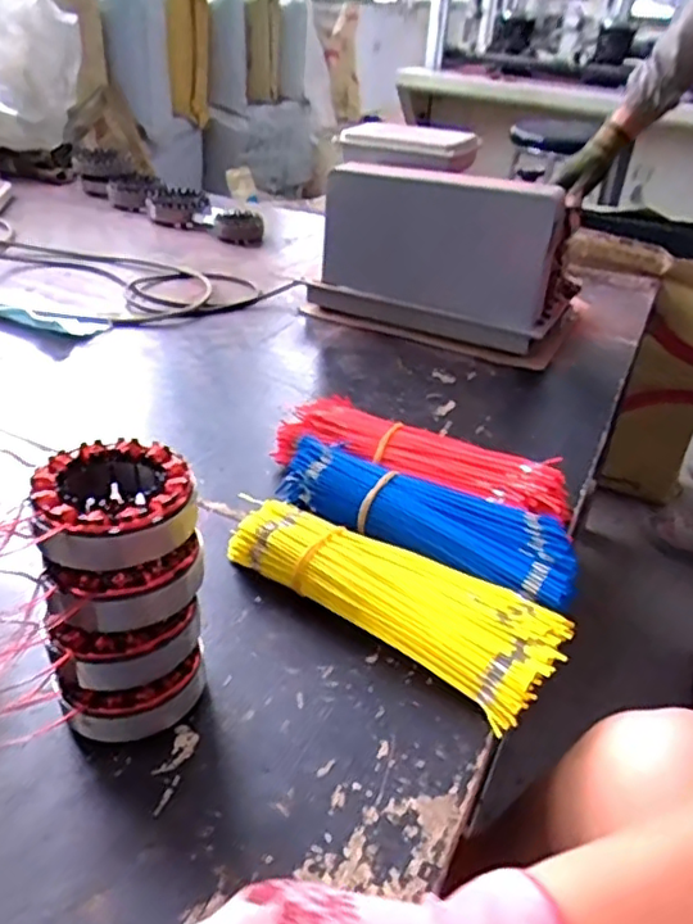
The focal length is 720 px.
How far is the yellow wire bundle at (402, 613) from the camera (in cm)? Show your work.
Opposite edges: (263, 501), (540, 684)
Actual size ~ 24.0 cm
Size in pixels = sqrt((540 - 263)**2 + (684 - 501)**2) = 332 px
Depth = focal length * actual size / size in pixels = 720 * 24.0 / 332 = 52.0 cm
